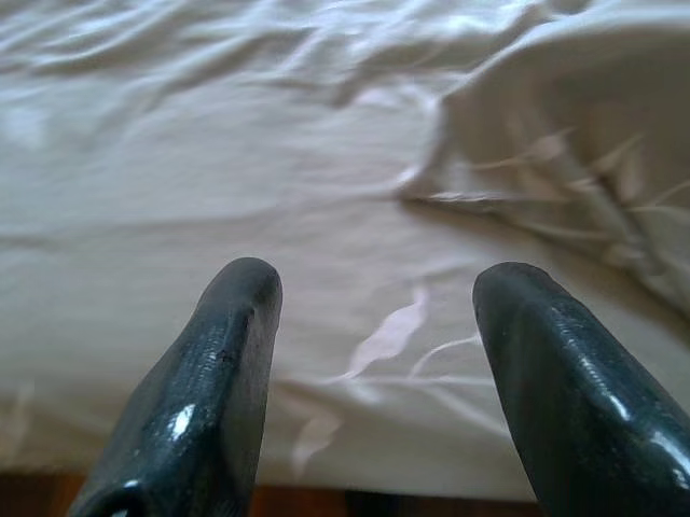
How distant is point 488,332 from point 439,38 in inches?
10.83

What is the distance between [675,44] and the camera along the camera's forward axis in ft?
0.604

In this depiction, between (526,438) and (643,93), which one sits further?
(643,93)

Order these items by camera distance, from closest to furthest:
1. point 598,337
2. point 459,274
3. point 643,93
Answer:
point 598,337 → point 643,93 → point 459,274

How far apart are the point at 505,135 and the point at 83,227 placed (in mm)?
268

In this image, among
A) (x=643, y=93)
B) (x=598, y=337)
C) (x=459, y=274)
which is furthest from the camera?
(x=459, y=274)

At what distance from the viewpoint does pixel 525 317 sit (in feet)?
0.256

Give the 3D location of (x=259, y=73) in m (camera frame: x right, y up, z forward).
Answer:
(-0.063, 0.131, 0.309)

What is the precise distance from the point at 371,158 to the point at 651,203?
6.36 inches

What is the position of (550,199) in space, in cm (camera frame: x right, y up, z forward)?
(11.8, 3.3, 25.0)

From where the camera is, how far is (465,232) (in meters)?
0.270

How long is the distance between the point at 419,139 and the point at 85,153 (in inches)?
9.00

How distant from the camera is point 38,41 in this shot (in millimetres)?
322

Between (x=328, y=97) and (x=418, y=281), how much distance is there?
0.144 m

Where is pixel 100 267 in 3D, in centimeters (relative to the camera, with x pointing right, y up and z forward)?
(-15.6, -0.7, 27.1)

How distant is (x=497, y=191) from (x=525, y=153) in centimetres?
2.8

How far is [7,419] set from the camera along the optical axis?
26.5 cm

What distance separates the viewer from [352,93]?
30.3 cm

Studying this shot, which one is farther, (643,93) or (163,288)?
(163,288)

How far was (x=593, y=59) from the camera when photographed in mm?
201

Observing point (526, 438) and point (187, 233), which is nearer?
point (526, 438)

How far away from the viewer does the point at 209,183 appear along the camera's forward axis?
0.939 ft

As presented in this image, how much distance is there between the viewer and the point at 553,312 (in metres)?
0.073
